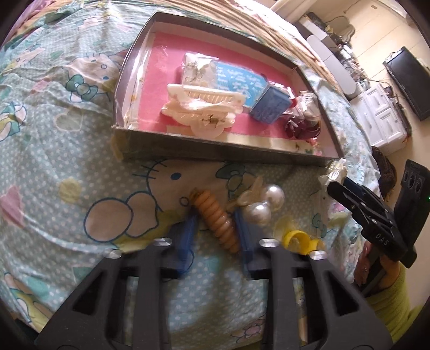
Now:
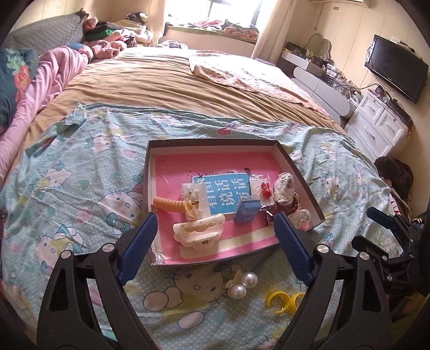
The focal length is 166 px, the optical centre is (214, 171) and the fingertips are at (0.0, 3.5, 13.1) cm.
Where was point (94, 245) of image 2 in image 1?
[36, 116]
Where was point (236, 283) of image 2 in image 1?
[254, 200]
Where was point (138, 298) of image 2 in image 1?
[76, 212]
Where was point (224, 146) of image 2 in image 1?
[243, 46]
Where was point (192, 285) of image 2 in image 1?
[177, 196]
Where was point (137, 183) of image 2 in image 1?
[125, 49]
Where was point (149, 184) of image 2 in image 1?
[142, 47]
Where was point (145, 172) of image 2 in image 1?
[142, 36]
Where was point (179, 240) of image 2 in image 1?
[171, 110]
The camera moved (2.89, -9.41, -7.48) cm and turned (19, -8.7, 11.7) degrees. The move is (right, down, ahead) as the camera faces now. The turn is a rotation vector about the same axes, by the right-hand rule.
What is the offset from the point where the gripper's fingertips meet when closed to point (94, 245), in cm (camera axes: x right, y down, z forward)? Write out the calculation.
Same point in image 1: (36, 116)
Lens distortion: too large to triangulate
Estimated depth ≈ 18.0 cm
Right of the camera ≈ -17.8 cm
Down from the camera ≈ 10.9 cm
Offset = (right, down, depth) − fingertips = (-17.8, 10.9, 18.0) − (0.0, 3.5, 13.1) = (-17.8, 7.4, 4.9) cm
Between the fingers? no
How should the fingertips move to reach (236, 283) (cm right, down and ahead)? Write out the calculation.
Same point in image 1: (254, 200)
Lens distortion: significant, but it mostly cancels in the depth
Without the rotation = (254, 200) rotated by (-19, 8.7, -11.7) degrees = (301, 252)
Shift in x = 301 − 236 = 65 px
Pixels from centre = 301 − 214 = 87 px
Depth = (focal length × move right − pixels from centre × move ahead) / shift = (166 × 2.89 − 87 × (-7.48)) / 65 = (479.74 − (-650.76)) / 65 = 1130.5 / 65 = 17.4 cm
Right of the camera ≈ 2.8 cm
Down from the camera ≈ 14.2 cm
Offset = (right, down, depth) − fingertips = (2.8, 14.2, 17.4) − (0.0, 3.5, 13.1) = (2.8, 10.7, 4.3) cm
Between the fingers? no
